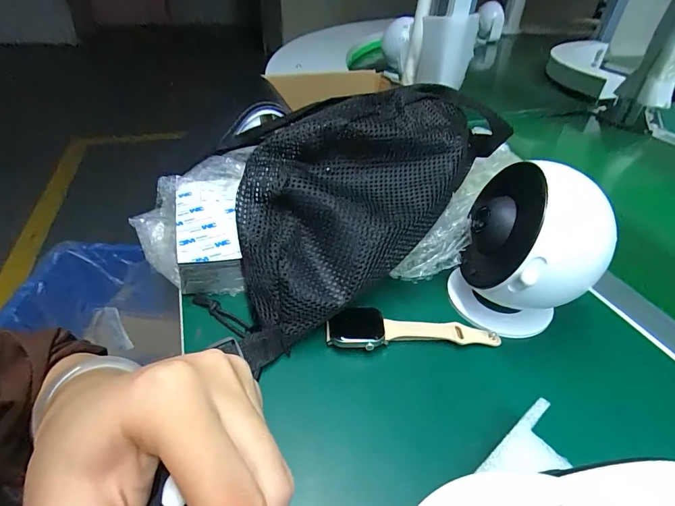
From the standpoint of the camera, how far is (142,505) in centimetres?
11.0

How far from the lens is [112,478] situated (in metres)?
0.105

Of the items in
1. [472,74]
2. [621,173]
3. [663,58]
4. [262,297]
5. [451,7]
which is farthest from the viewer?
[472,74]

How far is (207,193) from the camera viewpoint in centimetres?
36.4

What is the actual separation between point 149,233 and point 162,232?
11 mm

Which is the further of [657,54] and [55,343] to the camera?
[657,54]

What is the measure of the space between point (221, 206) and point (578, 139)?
87.4 centimetres

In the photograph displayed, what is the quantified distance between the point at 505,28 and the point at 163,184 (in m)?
1.899

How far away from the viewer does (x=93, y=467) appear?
0.340 feet

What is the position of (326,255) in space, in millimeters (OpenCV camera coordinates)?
(-8, 2, 269)

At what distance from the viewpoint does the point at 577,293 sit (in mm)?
264

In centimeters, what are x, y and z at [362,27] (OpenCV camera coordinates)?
(10.0, -88.5, 148.5)

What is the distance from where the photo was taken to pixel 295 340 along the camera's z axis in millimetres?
275

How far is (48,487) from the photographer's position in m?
0.102

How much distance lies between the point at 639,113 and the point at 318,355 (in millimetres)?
788

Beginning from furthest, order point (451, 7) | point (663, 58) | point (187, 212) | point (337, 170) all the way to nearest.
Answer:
point (663, 58)
point (451, 7)
point (187, 212)
point (337, 170)

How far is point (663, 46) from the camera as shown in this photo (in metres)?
0.634

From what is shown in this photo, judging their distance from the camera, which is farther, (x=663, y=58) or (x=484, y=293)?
(x=663, y=58)

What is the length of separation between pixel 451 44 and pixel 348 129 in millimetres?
320

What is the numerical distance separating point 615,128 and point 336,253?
0.776 meters

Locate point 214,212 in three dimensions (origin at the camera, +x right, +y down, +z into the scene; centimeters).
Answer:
(-11.2, -3.7, 34.6)

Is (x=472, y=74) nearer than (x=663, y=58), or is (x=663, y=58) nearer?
(x=663, y=58)

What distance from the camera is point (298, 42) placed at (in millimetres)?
1169
